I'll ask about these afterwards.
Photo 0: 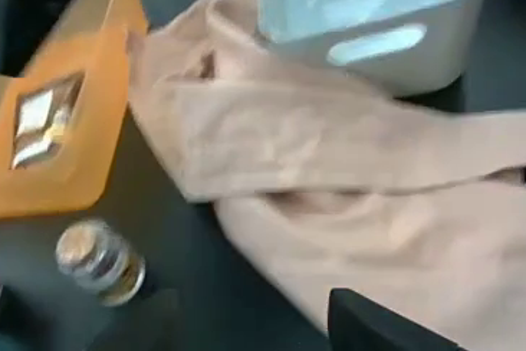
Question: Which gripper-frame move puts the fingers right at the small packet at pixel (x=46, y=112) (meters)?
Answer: left by 0.175 metres / up by 0.004 metres / forward by 0.371 metres

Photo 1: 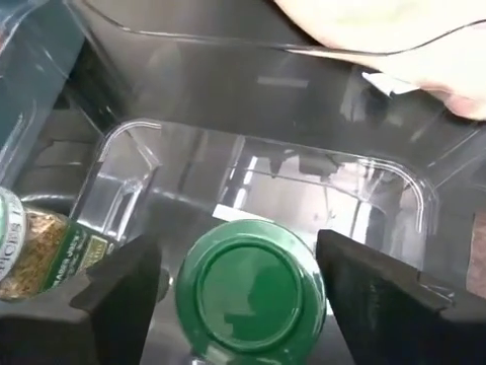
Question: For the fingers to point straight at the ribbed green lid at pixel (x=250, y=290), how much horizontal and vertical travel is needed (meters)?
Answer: right by 0.002 metres / down by 0.006 metres

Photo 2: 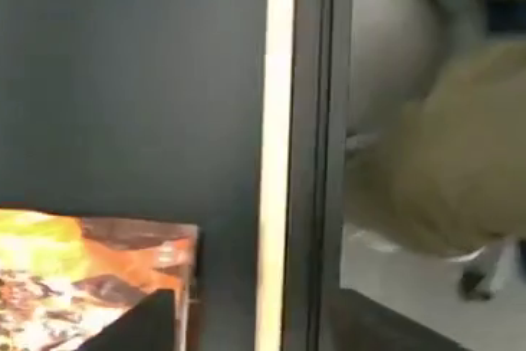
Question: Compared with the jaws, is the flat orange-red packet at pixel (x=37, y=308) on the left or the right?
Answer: left

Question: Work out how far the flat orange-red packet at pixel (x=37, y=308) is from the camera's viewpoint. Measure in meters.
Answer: 0.162 metres

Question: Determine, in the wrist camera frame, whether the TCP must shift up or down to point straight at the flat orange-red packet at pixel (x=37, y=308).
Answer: down

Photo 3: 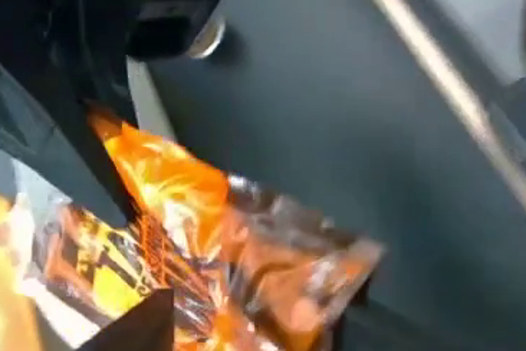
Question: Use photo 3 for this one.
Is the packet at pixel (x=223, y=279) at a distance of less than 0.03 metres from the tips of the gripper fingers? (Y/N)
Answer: Y

